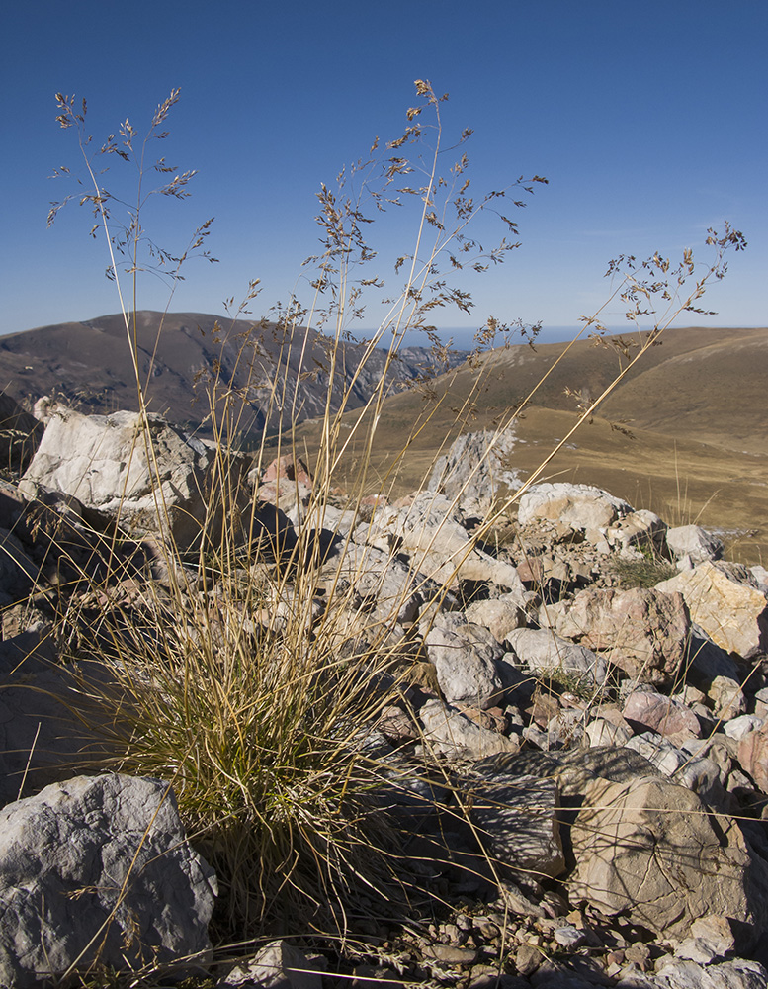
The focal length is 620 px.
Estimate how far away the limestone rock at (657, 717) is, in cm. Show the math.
Endpoints: (623, 709), (700, 725)
True size ≈ 36.7 cm
Apparent size = sqrt((700 - 623)^2 + (725 - 709)^2) = 79 px
Distance from the camera = focal length * true size / apparent size = 620 * 36.7 / 79 = 288.0 cm
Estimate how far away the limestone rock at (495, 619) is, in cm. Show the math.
Endpoints: (465, 612), (525, 624)
True size ≈ 36.4 cm
Apparent size = sqrt((525 - 465)^2 + (624 - 612)^2) = 61 px
Distance from the camera = focal length * true size / apparent size = 620 * 36.4 / 61 = 370.0 cm
